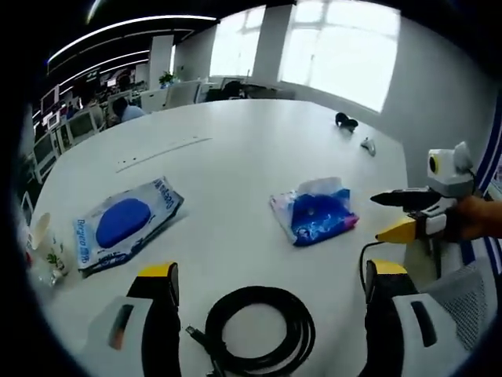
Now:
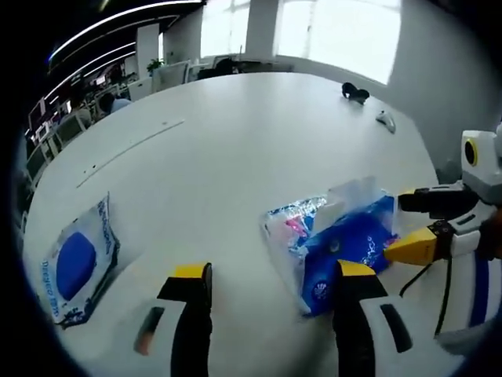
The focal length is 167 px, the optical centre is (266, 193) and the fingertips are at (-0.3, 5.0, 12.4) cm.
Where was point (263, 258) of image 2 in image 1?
[270, 217]
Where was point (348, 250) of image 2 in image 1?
[320, 215]
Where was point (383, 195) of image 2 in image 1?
[342, 188]
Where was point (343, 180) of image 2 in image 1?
[316, 178]
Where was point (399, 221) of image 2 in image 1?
[354, 205]
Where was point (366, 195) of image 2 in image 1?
[333, 186]
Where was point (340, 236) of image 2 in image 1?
[314, 206]
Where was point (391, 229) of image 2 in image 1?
[350, 210]
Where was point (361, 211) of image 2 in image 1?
[326, 195]
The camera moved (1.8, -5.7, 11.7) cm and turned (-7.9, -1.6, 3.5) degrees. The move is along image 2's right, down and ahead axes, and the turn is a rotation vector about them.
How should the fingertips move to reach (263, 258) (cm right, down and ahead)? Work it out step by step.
Match in image 1: (270, 217)
Lens distortion: small
Corrected for the turn = (270, 217) rotated by (7.9, 1.6, -3.5) degrees = (275, 193)
Disparity in y = 193 - 258 = -65 px
Pixels from centre = 193 - 193 = 0 px
Depth = (focal length * move down - pixels from centre * move ahead) / disparity = (167 * (-5.7) - 0 * 11.7) / (-65) = (-951.9 - 0) / (-65) = -951.9 / (-65) = 14.6 cm
Right of the camera ≈ -0.2 cm
Down from the camera ≈ 6.0 cm
From the fingertips = (right, down, depth) - fingertips = (-0.2, 6.0, 14.6) - (-0.3, 5.0, 12.4) = (0.1, 1.0, 2.2) cm
If I closed now, would that point be between the fingertips? no
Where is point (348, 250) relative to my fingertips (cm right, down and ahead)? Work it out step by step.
Match in image 1: (320, 215)
Lens distortion: too large to triangulate
Depth by eye ≈ 13.2 cm
Right of the camera ≈ 7.5 cm
Down from the camera ≈ 5.2 cm
From the fingertips = (right, down, depth) - fingertips = (7.5, 5.2, 13.2) - (-0.3, 5.0, 12.4) = (7.8, 0.2, 0.8) cm
If I closed now, would that point be between the fingertips? no
